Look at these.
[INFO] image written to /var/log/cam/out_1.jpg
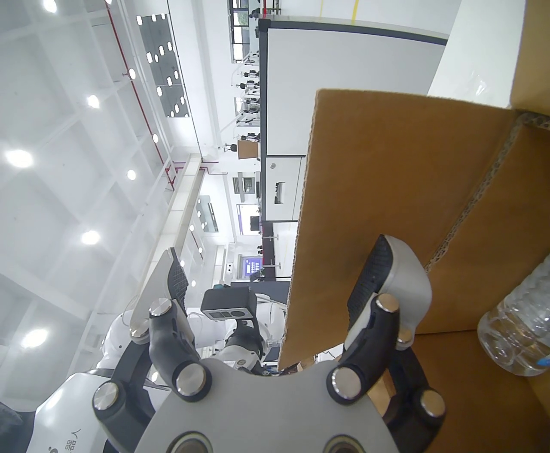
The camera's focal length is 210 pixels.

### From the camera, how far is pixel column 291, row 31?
19.4 inches

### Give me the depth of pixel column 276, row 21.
18.7 inches

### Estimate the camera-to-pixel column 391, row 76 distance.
22.6 inches

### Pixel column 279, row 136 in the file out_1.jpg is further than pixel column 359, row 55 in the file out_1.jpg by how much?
6.8 inches

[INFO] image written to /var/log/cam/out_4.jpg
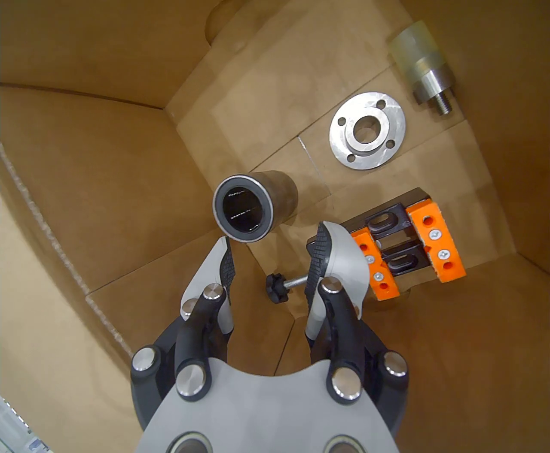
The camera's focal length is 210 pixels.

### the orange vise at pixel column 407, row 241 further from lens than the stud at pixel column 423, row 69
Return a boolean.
true

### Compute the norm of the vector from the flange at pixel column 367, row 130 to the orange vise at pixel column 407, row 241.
4.2 inches

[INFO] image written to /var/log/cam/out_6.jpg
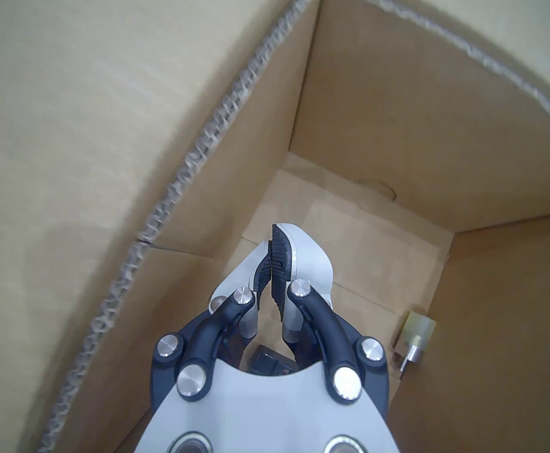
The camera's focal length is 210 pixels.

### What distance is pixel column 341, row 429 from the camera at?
2.4 inches

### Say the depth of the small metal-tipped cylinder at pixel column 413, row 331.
7.8 inches

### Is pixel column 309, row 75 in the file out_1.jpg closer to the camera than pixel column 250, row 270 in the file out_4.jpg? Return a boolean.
false

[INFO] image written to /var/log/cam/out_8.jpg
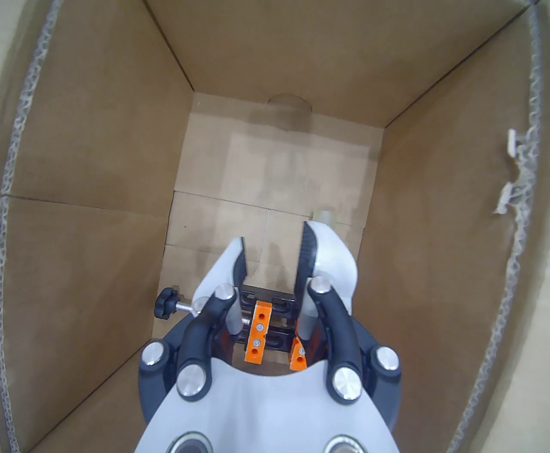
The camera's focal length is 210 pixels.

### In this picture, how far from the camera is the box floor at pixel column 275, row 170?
9.7 inches

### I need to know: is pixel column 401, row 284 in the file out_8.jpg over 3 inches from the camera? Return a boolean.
true

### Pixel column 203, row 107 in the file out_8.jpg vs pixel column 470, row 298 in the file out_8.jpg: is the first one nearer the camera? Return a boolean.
false

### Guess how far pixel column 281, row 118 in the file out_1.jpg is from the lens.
25.9 inches

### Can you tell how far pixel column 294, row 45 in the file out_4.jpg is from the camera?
6.8 inches

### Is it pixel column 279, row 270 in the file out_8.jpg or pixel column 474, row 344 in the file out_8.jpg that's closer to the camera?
pixel column 474, row 344 in the file out_8.jpg

